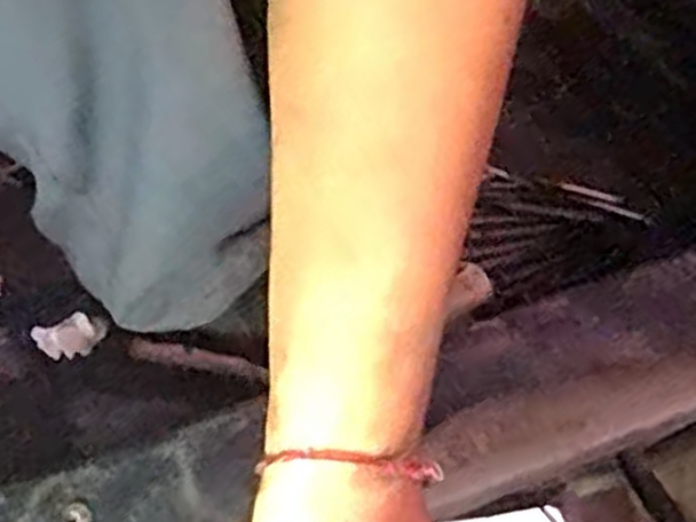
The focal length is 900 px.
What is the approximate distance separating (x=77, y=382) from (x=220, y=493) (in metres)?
0.175

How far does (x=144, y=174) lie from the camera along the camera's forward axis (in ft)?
1.118

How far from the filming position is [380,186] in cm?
24.9

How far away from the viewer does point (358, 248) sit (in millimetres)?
250

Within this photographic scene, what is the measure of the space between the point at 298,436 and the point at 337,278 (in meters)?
0.046

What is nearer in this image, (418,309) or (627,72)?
(418,309)

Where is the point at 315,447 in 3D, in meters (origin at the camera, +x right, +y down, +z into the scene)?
(-0.009, 0.052, 0.249)

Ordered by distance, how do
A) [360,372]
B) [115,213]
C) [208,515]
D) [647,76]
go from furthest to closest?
[647,76]
[115,213]
[208,515]
[360,372]

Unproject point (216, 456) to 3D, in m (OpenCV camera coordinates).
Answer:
(-0.054, 0.081, 0.369)

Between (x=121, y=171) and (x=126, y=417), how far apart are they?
178mm

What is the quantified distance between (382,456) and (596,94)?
0.630 meters

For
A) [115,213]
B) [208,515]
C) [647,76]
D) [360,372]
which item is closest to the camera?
[360,372]

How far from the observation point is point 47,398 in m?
0.489

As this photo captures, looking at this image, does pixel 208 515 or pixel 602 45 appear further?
pixel 602 45

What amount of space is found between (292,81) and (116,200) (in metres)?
0.134

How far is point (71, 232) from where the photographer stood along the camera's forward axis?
45.0 cm

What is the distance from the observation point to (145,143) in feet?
1.054

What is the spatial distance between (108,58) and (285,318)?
0.105m

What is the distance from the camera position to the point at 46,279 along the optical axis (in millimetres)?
650

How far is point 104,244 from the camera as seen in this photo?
426mm

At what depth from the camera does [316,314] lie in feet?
0.845

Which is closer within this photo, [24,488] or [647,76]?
[24,488]

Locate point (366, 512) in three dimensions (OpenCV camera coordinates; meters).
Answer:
(0.005, 0.069, 0.247)
